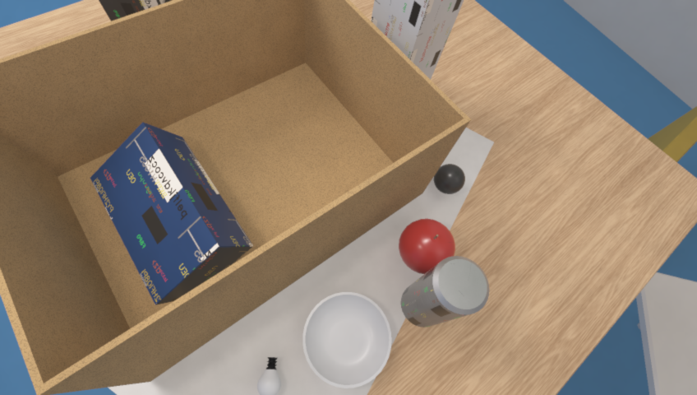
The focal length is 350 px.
The distance between the lens and the can located at x=445, y=293 is 308 mm.
Along the camera's viewing axis, the box located at x=168, y=213 is 364 mm out.
The camera's distance to point x=388, y=48 comes out to 387 mm.
